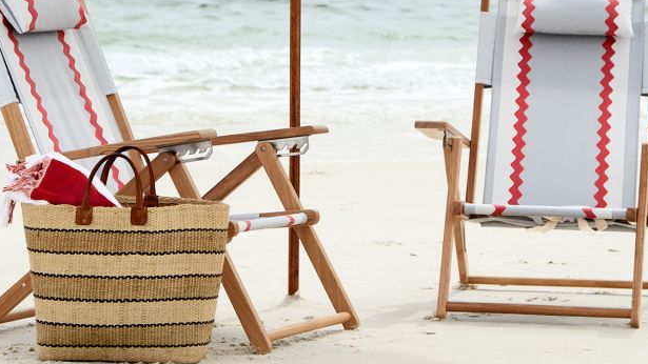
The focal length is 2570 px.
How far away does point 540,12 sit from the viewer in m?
7.77

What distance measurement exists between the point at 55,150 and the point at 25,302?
1.12 m

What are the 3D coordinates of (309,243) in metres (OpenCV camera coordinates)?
(-0.04, 0.16, 6.58)

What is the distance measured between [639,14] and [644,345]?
1781 millimetres

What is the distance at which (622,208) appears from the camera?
7049 mm

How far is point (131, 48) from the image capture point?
81.3 ft

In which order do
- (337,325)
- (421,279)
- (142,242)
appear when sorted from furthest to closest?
(421,279) > (337,325) > (142,242)

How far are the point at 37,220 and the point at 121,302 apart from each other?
0.85 ft

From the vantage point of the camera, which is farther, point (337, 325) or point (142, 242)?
point (337, 325)

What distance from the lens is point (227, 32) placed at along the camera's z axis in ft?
86.8

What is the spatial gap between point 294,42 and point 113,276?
178 cm

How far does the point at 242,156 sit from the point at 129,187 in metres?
8.16

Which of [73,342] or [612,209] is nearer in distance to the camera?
[73,342]

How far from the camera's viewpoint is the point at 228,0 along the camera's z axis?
1134 inches

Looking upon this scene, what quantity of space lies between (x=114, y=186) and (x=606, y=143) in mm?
1648

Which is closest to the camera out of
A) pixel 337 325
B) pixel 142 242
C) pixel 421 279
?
pixel 142 242

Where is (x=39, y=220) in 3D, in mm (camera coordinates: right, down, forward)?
(-622, 84, 5612)

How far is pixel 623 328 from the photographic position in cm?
667

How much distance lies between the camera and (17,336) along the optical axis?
6.41 metres

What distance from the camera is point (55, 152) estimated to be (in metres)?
6.21

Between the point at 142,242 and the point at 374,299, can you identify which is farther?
the point at 374,299

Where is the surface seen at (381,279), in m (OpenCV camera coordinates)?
(0.18, 0.31, 8.10)

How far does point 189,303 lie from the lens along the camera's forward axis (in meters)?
5.68
